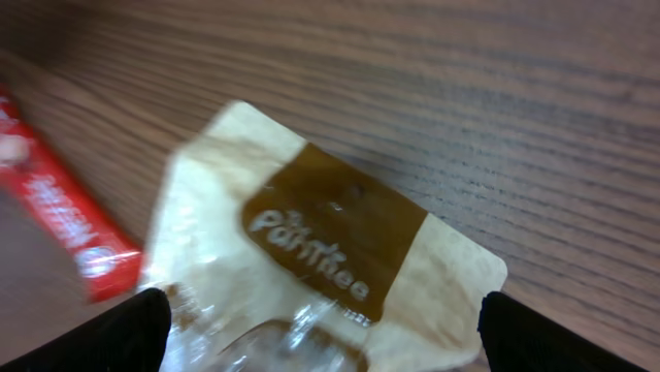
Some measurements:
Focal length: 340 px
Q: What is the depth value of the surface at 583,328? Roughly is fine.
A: 6 inches
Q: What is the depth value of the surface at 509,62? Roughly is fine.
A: 6 inches
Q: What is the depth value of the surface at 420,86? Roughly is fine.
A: 7 inches
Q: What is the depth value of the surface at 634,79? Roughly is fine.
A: 6 inches
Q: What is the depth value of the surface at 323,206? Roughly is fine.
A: 6 inches
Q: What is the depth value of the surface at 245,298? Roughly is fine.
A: 6 inches
